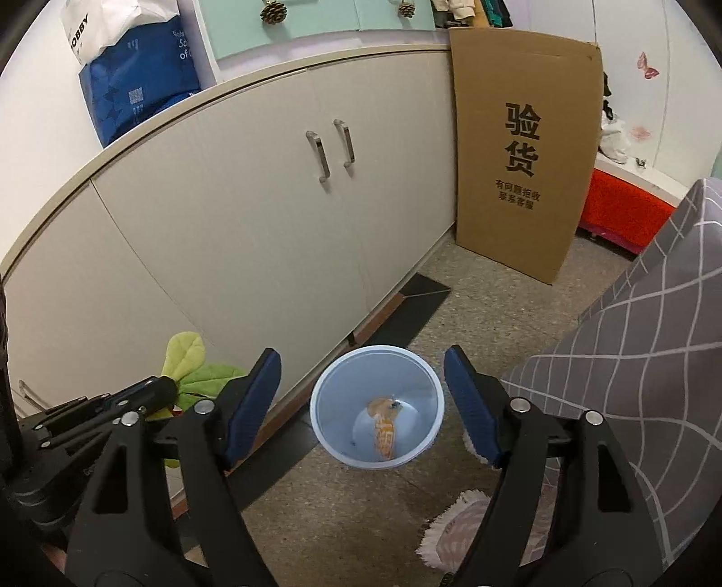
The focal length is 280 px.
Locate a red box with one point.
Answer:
(623, 217)

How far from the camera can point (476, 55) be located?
53.5 cm

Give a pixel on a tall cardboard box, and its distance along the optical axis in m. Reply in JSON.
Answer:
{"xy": [524, 149], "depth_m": 0.650}

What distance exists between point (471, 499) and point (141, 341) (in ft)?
1.79

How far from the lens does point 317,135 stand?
1.444 ft

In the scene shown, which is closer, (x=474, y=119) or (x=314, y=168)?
(x=314, y=168)

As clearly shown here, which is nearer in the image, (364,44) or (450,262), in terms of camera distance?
(364,44)

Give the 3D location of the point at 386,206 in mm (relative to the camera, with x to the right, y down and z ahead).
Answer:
(59, -186, 696)

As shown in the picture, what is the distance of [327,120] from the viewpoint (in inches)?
17.91

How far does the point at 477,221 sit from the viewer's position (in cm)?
95.0

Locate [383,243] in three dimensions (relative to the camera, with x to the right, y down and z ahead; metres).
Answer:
(0.054, -0.097, 0.751)

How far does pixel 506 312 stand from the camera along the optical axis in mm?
839

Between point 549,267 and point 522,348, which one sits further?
point 549,267

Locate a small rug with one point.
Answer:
(456, 528)

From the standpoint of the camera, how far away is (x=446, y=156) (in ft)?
2.72

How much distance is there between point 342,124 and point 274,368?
490 millimetres

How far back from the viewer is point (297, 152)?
44.2 centimetres

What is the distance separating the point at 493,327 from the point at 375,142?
651mm

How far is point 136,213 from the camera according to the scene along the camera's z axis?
0.28m

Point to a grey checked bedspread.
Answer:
(641, 370)

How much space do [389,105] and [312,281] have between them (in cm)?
44.1

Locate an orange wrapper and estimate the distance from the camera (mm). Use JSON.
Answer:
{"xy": [384, 425], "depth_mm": 625}
